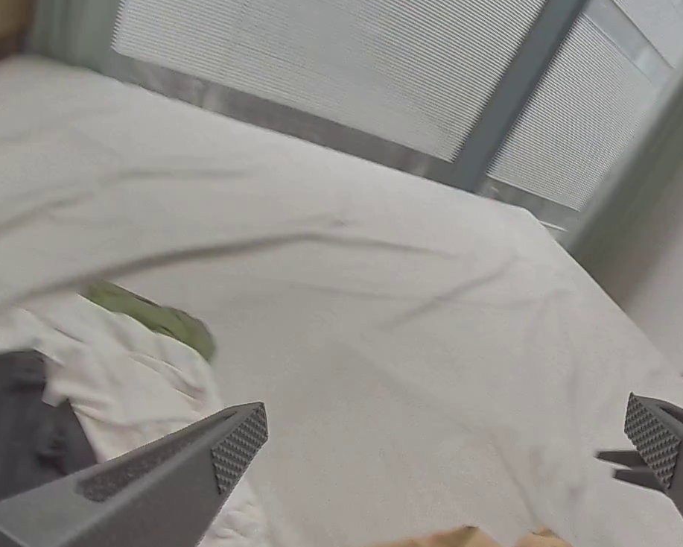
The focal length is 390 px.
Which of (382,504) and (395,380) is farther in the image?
(395,380)

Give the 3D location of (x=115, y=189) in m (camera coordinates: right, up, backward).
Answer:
(-0.402, 0.132, -0.642)

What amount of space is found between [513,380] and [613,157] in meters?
1.53

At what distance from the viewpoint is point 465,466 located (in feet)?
1.60

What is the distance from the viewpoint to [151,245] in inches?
22.95

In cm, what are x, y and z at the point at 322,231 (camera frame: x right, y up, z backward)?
(-3.9, 8.7, -80.8)

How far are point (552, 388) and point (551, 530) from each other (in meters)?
0.31

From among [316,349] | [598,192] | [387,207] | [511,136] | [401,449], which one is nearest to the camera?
[401,449]

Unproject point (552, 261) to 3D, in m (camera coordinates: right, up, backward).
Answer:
(0.735, 0.029, -1.225)

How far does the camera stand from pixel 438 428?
523 mm

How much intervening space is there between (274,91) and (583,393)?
122.1 centimetres

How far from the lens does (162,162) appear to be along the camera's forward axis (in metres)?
0.77

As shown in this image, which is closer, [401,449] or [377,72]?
[401,449]

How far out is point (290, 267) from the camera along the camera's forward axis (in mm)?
678

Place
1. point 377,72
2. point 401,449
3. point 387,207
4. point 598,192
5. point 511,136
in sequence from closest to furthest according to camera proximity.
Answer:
point 401,449 < point 387,207 < point 377,72 < point 511,136 < point 598,192

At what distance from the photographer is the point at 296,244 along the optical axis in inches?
29.06

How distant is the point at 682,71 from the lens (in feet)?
3.77

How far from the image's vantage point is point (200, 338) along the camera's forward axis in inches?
18.79

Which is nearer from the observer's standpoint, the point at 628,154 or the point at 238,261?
the point at 238,261

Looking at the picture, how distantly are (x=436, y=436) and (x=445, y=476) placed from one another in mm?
61

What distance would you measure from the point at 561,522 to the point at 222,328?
536mm

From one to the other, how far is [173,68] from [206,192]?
624mm

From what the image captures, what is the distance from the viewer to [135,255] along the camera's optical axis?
555 millimetres
